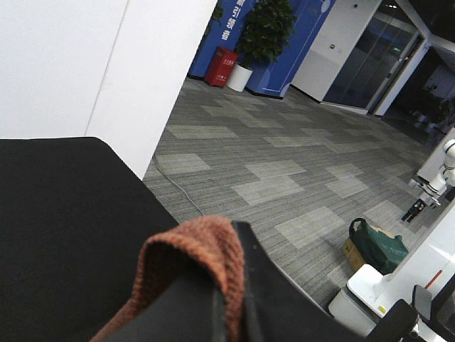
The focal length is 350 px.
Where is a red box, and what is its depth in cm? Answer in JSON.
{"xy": [222, 65], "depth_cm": 526.9}
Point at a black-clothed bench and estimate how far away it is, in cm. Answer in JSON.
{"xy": [65, 228], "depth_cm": 82.0}
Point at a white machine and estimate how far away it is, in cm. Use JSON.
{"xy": [439, 176], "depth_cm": 178.7}
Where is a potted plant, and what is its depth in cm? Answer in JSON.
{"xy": [266, 29], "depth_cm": 529.1}
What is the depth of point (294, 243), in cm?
254.3
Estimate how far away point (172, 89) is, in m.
1.446
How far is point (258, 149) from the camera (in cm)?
382.1
